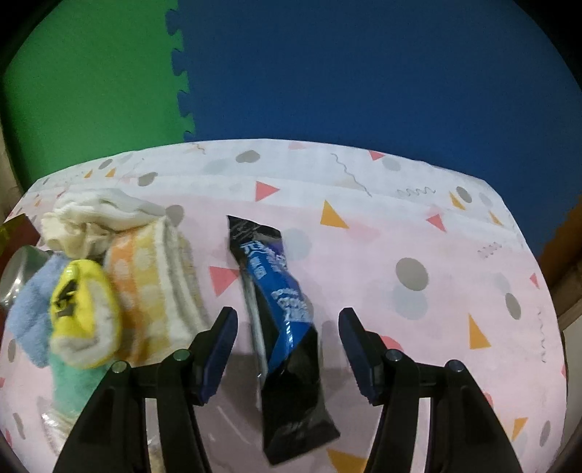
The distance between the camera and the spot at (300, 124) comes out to 28.2 centimetres.
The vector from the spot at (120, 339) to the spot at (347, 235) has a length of 18.0 centimetres.
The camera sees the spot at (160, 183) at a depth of 23.4 centimetres.
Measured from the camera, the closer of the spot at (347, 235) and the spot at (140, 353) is the spot at (140, 353).
